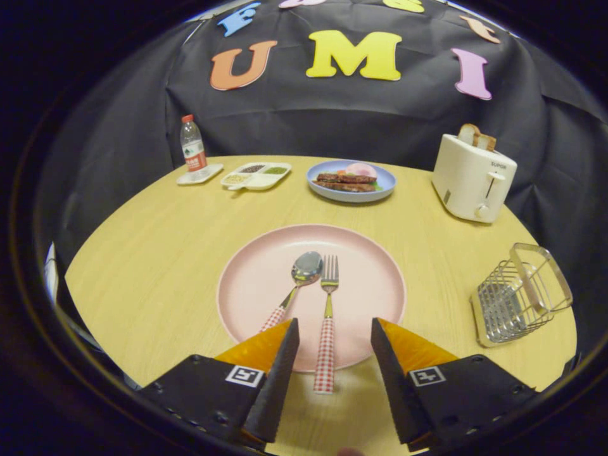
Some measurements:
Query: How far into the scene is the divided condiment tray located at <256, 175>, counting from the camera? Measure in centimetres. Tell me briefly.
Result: It's about 47.9cm away.
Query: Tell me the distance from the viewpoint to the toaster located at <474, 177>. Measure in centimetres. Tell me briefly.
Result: Its depth is about 26.0cm.
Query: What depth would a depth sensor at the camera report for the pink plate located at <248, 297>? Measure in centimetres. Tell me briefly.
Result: Somewhere near 21.1cm.
